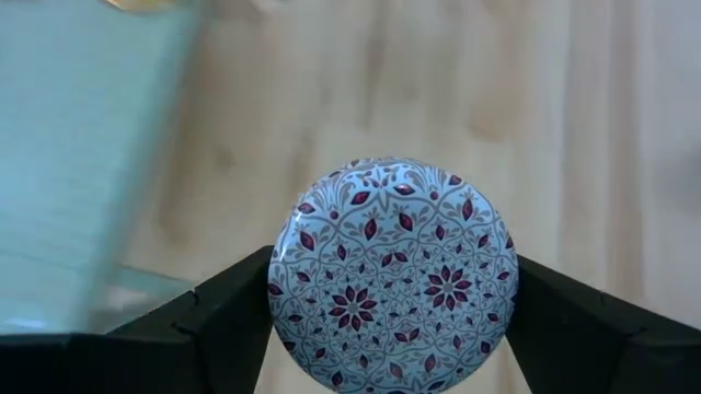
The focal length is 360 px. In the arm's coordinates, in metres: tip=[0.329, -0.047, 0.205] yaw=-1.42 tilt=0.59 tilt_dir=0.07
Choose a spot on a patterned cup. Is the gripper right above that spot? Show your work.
Patterned cup: pixel (395, 271)
Spot straight below the gripper: (386, 262)
Offset right in the image ≈ -0.002 m
Offset up in the image ≈ -0.004 m
Image right, in the arm's axes = (cos(yaw), sin(yaw)) = (cos(-1.42), sin(-1.42)) = (0.150, -0.989)
Image up, in the arm's axes = (-sin(yaw), cos(yaw)) = (0.989, 0.150)
Move = offset right × image right + offset up × image up = -0.002 × (0.150, -0.989) + (-0.004) × (0.989, 0.150) = (-0.004, 0.001) m
Target = tip + move = (0.329, -0.047) + (-0.004, 0.001) = (0.325, -0.046) m
Length of the move = √((-0.004)² + 0.001²) = 0.004 m
Lined up (within 0.02 m)? 0.004 < 0.02, so yes
